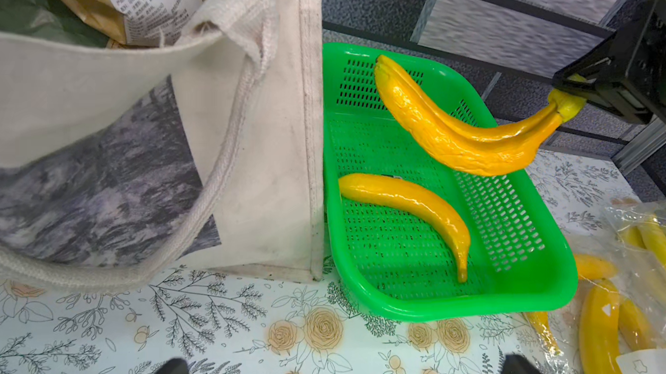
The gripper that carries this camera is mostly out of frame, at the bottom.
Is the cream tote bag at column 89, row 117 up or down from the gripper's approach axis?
Up.

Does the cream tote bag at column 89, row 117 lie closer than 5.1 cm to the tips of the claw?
No.

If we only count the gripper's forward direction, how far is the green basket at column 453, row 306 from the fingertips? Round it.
14 cm.

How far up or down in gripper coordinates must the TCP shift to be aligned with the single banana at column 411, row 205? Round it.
13 cm down.

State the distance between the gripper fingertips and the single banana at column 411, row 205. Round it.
35 cm.

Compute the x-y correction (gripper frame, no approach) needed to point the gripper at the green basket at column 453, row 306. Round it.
9 cm right; 13 cm down.

